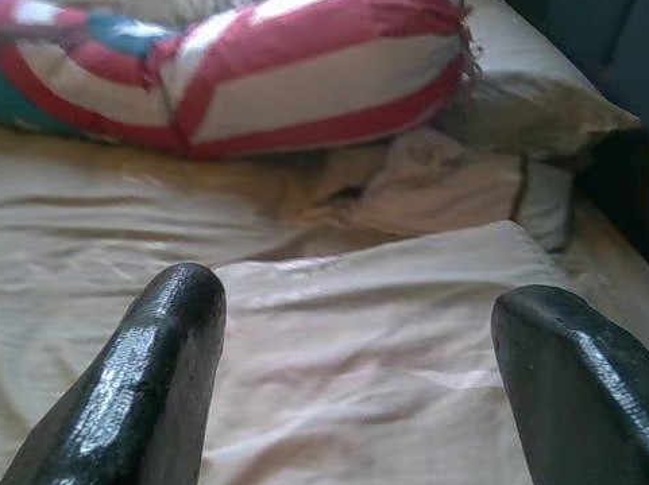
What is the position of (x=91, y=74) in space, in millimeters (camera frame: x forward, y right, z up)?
(821, -344, 247)

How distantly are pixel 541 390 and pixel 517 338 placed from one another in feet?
0.040

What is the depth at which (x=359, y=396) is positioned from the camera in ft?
1.281

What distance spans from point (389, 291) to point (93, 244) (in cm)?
39.9

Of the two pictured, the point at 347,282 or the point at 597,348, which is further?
the point at 347,282

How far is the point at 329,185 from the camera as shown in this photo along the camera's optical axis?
0.785m

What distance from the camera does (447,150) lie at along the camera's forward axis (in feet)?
2.482

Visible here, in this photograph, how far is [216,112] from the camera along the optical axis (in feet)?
2.548

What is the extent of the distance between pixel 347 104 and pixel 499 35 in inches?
12.87

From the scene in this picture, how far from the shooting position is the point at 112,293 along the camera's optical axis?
61.6cm

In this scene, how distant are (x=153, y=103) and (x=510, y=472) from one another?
69.1 centimetres

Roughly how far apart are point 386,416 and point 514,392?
0.294 metres

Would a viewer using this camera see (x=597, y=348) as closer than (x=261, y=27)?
Yes

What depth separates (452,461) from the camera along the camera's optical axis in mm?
345

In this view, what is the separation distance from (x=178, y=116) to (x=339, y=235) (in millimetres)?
298

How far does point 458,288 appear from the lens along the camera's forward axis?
48.8 centimetres

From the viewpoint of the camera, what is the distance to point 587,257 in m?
0.741

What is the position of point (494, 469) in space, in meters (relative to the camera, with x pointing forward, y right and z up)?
(0.340, 0.107, -0.144)

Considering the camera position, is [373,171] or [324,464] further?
[373,171]

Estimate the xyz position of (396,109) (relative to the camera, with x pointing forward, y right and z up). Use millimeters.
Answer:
(690, 88, 163)

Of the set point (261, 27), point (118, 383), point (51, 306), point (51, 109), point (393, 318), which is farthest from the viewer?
point (51, 109)

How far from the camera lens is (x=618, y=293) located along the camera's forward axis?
2.252 ft

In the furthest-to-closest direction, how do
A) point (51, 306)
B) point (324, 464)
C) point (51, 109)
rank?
1. point (51, 109)
2. point (51, 306)
3. point (324, 464)
